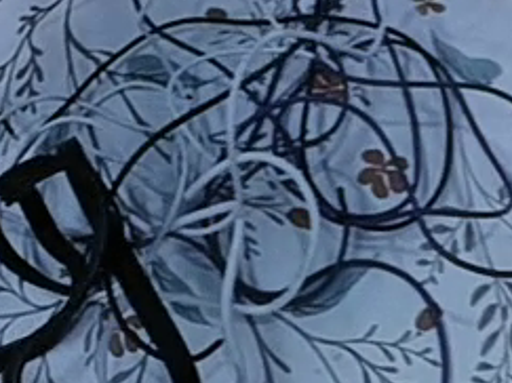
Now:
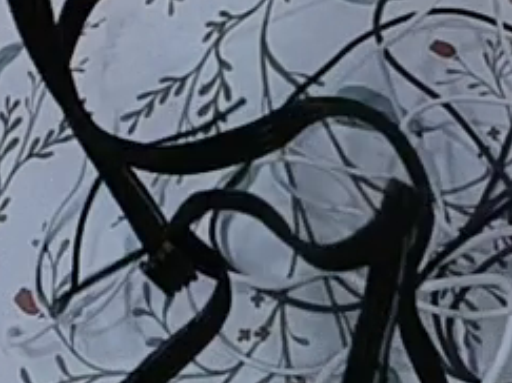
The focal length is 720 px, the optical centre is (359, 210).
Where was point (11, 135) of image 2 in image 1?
out of view
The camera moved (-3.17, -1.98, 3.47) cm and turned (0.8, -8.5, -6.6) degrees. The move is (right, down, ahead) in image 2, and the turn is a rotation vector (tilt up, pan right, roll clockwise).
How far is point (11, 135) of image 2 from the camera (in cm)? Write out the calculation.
In image 1: out of view, so can't triangulate
Depth ≈ 22.2 cm
